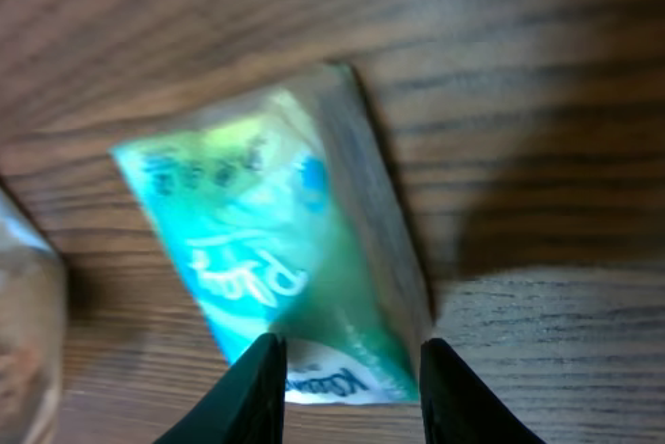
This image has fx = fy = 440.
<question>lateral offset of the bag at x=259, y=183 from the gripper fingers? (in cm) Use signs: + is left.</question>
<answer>1.9</answer>
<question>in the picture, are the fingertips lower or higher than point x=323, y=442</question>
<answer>higher</answer>
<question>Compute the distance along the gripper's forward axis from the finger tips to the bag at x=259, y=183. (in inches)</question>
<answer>0.2</answer>
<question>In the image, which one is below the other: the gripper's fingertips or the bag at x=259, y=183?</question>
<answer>the gripper's fingertips</answer>
